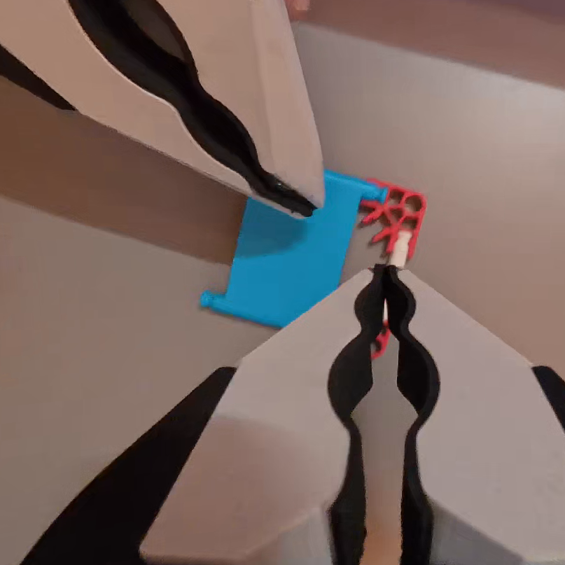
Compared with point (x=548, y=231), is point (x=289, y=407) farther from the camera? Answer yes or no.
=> no
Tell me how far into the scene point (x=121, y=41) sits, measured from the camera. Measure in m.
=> 0.135 m
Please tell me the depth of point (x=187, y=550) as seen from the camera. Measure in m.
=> 0.066 m
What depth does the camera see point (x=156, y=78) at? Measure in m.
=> 0.136 m
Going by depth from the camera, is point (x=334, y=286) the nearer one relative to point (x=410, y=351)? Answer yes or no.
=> no
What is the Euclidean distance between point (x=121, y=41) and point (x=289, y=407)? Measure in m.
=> 0.098 m
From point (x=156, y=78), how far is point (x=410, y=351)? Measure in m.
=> 0.090 m
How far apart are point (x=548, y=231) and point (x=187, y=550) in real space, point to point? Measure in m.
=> 0.169 m
